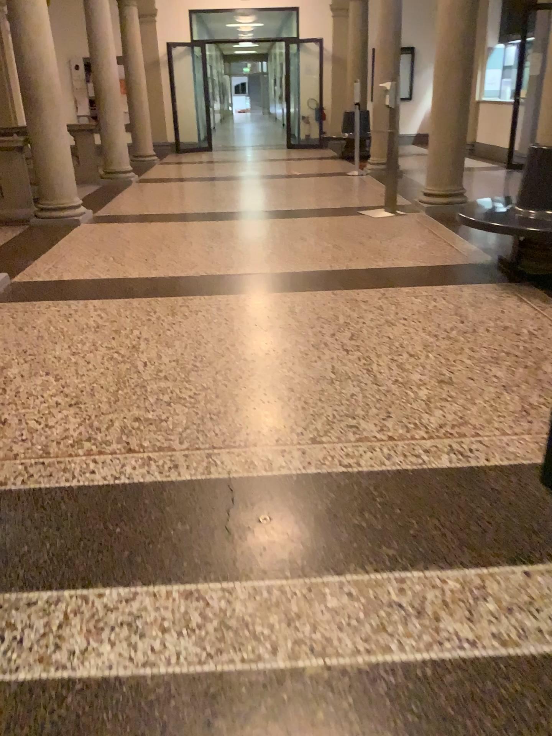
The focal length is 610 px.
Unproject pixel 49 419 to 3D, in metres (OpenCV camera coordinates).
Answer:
(-0.96, 0.25, 2.60)

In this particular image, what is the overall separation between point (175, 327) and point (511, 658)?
2.56 m

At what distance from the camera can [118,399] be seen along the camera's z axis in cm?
275

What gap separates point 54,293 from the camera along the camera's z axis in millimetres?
4262

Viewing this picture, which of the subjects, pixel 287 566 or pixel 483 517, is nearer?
pixel 287 566

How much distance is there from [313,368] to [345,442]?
0.69 meters

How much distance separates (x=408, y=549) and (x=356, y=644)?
394mm

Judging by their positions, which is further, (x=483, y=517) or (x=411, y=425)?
(x=411, y=425)

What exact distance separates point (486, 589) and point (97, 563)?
1.11 metres

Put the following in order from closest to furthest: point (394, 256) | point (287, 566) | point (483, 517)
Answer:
point (287, 566) → point (483, 517) → point (394, 256)

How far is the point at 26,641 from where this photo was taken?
60.6 inches

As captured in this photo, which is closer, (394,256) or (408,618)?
(408,618)

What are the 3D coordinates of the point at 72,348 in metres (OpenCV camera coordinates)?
(-1.11, -0.07, 3.34)

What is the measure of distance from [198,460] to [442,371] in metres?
1.30

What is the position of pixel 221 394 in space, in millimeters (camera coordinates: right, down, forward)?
(-242, 154, 2773)

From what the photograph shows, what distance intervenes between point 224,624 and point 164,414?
1.19 metres

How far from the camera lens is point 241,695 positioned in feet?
4.56

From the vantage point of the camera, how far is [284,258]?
15.9ft

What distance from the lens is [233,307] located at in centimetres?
386

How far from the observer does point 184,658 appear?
1.48m

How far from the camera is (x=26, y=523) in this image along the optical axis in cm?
198

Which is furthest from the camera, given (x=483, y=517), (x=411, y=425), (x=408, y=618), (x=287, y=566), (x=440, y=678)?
(x=411, y=425)

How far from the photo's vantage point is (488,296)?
3945mm
